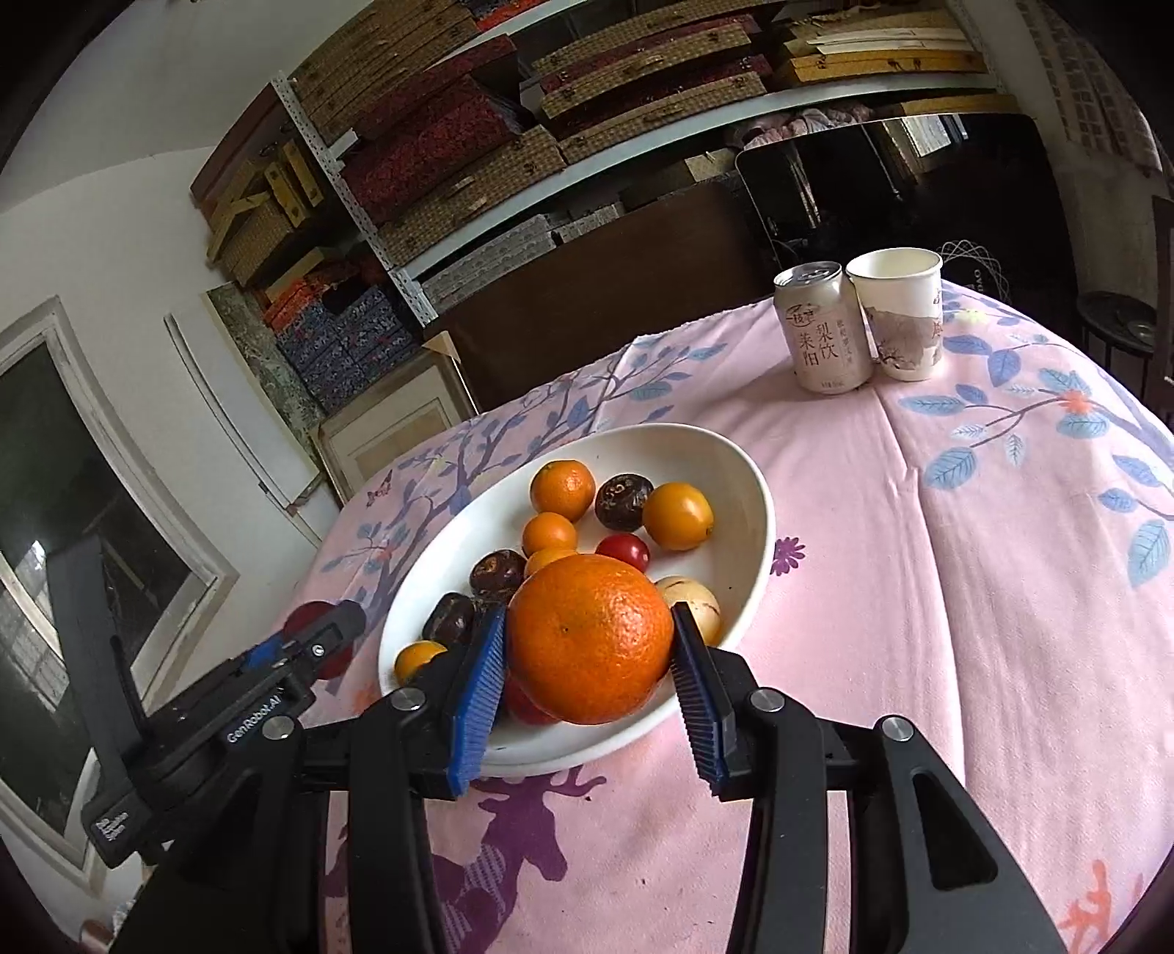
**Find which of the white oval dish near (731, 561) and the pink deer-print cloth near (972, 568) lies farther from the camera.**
the white oval dish

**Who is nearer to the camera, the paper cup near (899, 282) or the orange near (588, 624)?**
the orange

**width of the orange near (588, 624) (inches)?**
about 1.6 in

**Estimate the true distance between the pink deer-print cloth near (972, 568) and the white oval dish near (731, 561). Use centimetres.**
about 12.4 cm

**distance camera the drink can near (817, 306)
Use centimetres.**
about 25.8 cm

